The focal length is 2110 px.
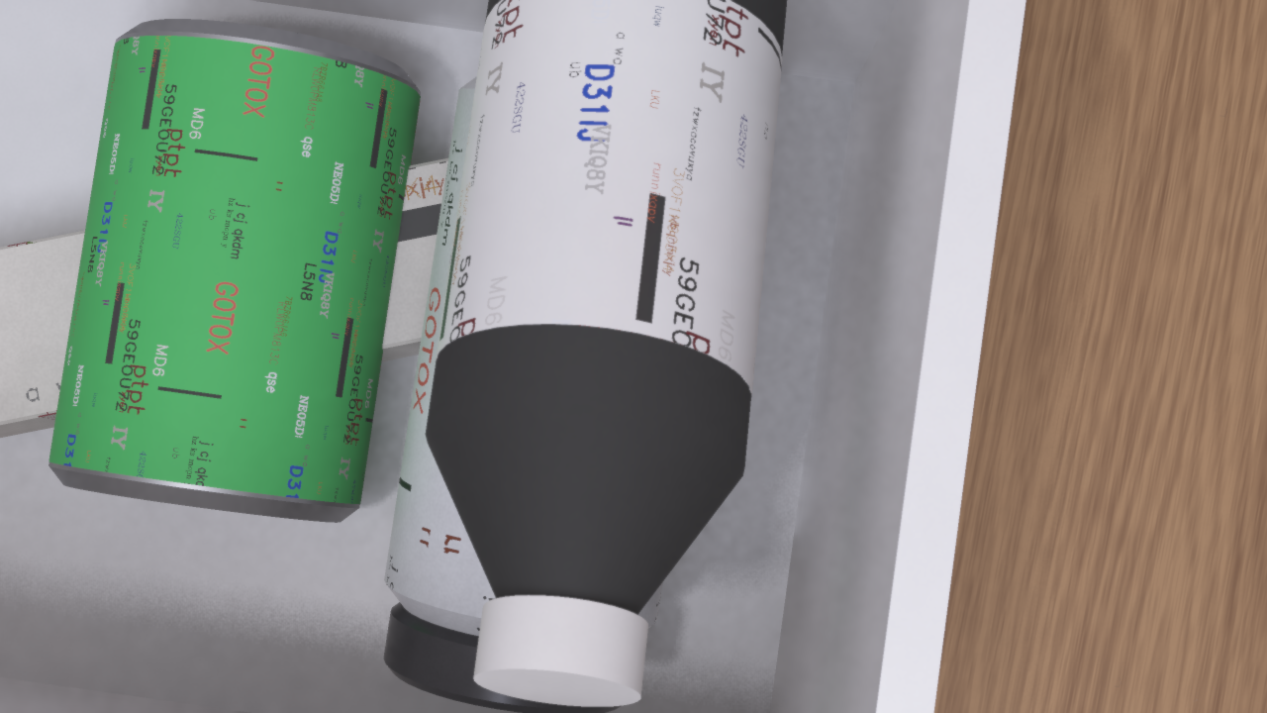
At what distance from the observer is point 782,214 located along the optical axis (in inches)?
21.58

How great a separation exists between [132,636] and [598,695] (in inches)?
8.06

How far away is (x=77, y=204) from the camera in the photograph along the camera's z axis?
0.549 metres

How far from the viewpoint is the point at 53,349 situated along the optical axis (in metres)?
0.509

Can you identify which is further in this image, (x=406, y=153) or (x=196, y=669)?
(x=196, y=669)

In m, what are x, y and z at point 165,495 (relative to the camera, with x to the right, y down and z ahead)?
(-0.105, 0.031, 0.472)

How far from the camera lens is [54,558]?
0.543m

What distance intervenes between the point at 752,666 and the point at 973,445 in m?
0.081

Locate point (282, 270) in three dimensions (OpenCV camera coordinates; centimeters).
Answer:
(-7.9, -1.9, 47.7)

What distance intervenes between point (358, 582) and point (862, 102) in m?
0.176

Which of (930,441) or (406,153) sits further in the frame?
(406,153)

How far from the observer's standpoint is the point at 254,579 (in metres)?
0.543

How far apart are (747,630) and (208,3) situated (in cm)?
21.5

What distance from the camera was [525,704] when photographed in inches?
18.07

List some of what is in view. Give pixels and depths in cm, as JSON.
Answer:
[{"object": "can", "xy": [236, 271], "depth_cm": 47.4}]

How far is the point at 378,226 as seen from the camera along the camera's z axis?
0.496 m

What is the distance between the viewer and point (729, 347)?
380mm
